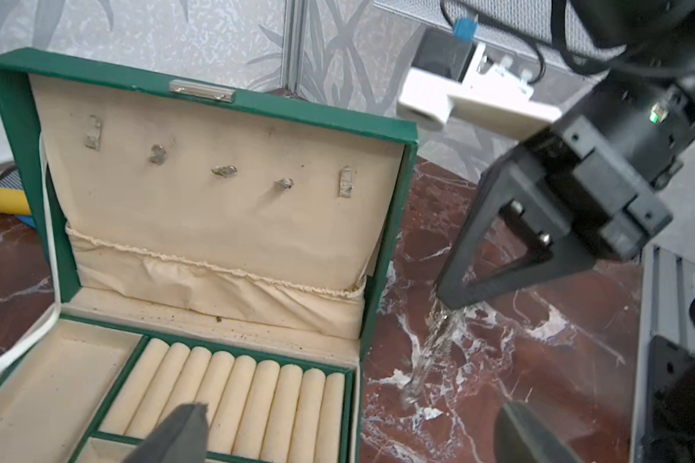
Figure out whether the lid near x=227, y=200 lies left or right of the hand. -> Should be left.
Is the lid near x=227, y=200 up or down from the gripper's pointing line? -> It's down in the gripper's frame.
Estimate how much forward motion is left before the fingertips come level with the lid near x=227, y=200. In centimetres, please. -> About 19.3 cm, forward only.
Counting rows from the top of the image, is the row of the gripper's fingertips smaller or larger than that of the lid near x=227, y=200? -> The row number is larger for the gripper's fingertips.
